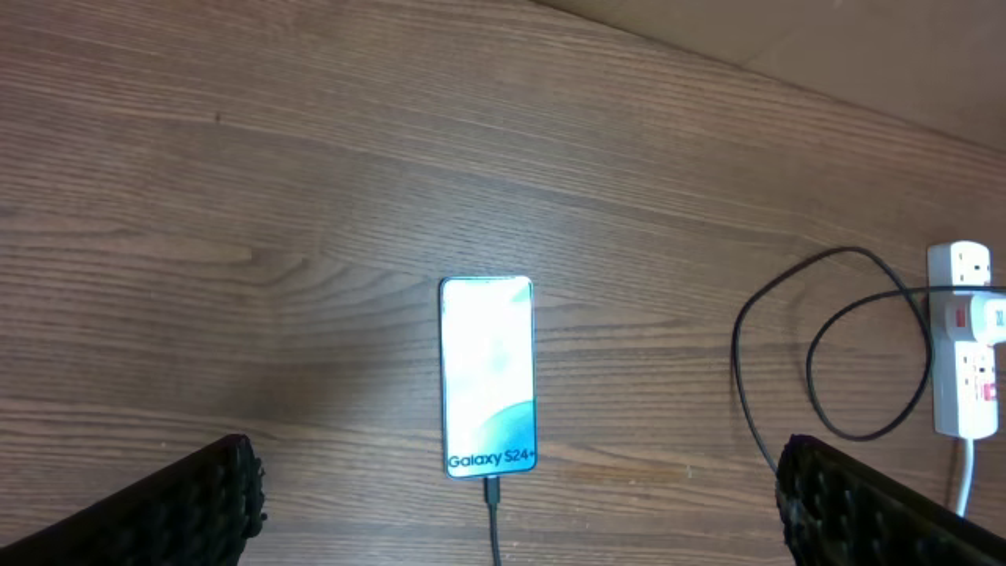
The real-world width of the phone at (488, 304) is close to 74 millimetres.
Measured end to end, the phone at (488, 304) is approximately 156 millimetres.
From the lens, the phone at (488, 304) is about 411 millimetres away.
